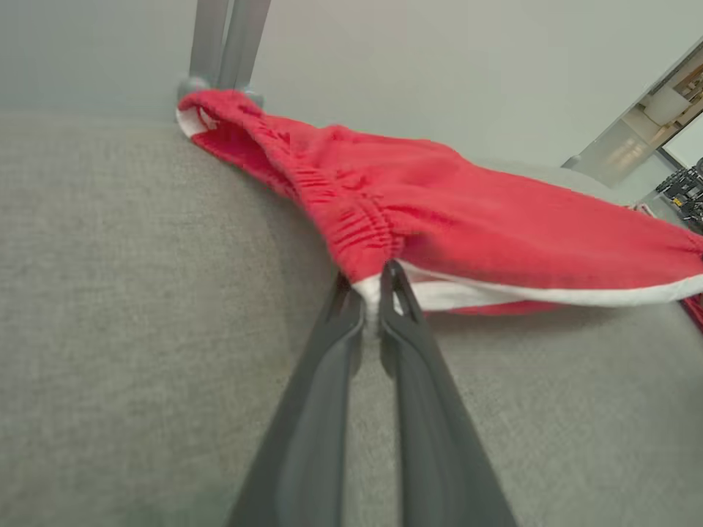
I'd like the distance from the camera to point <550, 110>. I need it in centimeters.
Around 76.9 centimeters
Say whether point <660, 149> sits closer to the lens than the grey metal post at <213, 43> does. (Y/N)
N
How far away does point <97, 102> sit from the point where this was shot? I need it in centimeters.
Around 41.7 centimeters
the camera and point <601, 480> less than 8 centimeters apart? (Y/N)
N
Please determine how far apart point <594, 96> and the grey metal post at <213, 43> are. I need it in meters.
Around 0.824 meters
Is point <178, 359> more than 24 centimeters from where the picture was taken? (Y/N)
N
